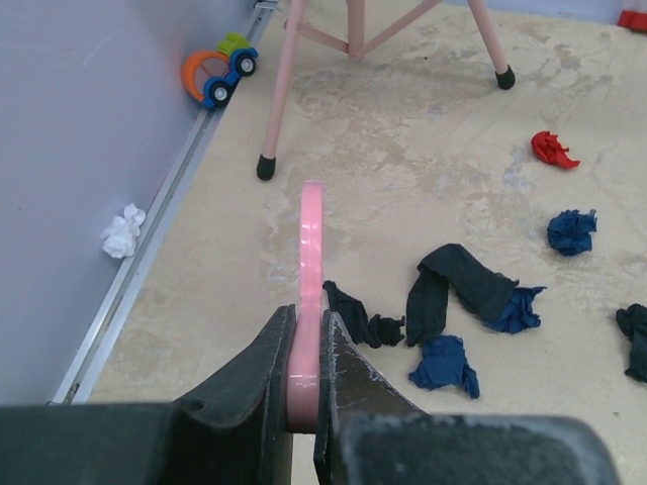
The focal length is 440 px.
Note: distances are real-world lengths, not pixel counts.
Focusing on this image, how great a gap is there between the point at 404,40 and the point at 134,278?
1.457ft

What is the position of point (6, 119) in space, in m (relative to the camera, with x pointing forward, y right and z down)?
(0.338, -0.245, -0.095)

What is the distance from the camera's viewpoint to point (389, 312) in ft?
1.32

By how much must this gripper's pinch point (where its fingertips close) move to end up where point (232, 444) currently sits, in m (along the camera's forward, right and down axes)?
(-0.103, -0.005, -0.004)

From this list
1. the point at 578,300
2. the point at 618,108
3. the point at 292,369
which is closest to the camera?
the point at 292,369

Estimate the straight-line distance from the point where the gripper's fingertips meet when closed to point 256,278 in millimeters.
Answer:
285

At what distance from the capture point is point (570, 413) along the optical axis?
35.2cm

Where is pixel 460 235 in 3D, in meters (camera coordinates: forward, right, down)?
(0.434, 0.138, -0.007)

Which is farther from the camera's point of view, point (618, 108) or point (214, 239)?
point (618, 108)

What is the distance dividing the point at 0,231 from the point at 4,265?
29 millimetres

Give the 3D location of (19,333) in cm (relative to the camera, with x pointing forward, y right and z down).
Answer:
(37.9, -26.4, 7.9)

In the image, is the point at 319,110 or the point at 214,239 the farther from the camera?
the point at 319,110

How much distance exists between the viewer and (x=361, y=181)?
47.2 cm

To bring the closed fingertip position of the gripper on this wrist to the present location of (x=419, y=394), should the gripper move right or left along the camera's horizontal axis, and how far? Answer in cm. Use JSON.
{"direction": "right", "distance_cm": 8.6}

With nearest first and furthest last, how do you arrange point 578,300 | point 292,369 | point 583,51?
point 292,369
point 578,300
point 583,51

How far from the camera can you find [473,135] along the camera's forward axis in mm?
491

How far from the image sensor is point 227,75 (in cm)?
54.5

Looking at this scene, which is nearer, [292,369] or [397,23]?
[292,369]

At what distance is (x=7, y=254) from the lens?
0.36 metres

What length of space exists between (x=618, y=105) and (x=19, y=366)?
681 millimetres

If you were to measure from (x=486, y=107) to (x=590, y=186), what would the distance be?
0.482 ft

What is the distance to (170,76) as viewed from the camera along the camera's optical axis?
52.1 cm

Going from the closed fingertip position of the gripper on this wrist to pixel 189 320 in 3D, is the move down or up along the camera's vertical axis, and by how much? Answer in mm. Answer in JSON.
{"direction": "down", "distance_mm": 48}

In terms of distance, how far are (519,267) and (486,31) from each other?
255 mm

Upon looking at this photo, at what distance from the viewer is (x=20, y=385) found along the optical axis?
38.8 centimetres

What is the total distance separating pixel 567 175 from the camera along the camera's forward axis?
459 millimetres

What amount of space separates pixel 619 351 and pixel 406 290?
0.19m
